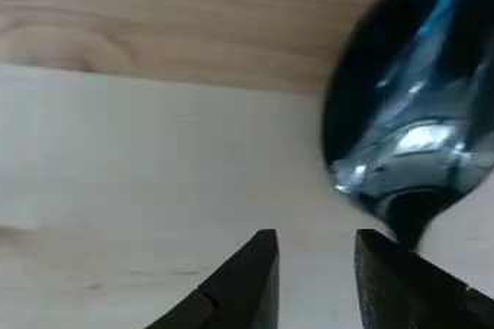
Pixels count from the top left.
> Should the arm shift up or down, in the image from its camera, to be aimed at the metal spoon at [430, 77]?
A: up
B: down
A: up
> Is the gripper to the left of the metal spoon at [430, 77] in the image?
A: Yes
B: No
A: Yes
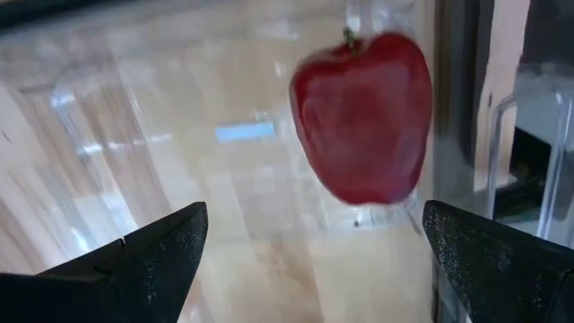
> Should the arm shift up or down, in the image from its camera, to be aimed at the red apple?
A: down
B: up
B: up
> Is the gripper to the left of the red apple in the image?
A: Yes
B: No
A: Yes
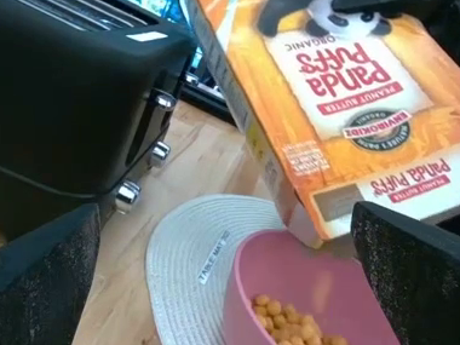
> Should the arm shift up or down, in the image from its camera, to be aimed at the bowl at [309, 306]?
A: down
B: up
A: down
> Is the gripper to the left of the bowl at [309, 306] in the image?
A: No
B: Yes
B: Yes
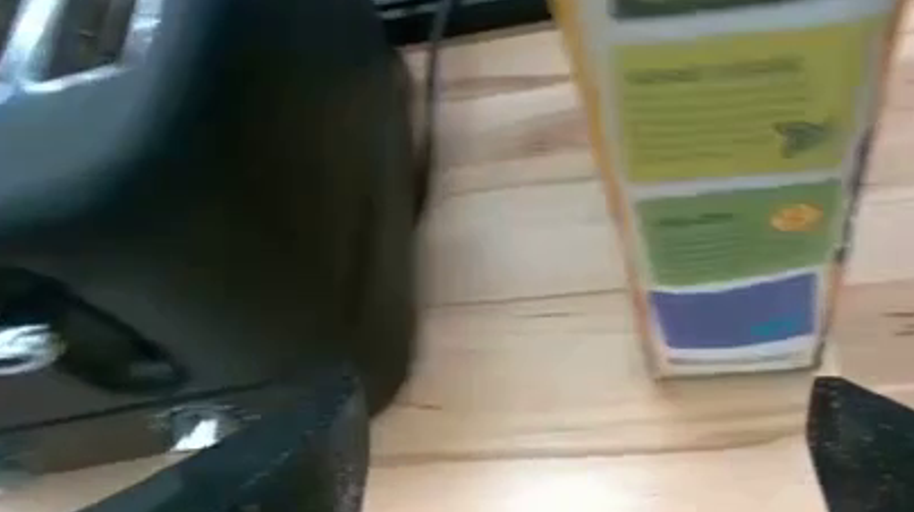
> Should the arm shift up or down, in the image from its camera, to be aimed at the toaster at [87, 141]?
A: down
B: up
B: up
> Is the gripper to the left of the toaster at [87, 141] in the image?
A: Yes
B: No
B: No
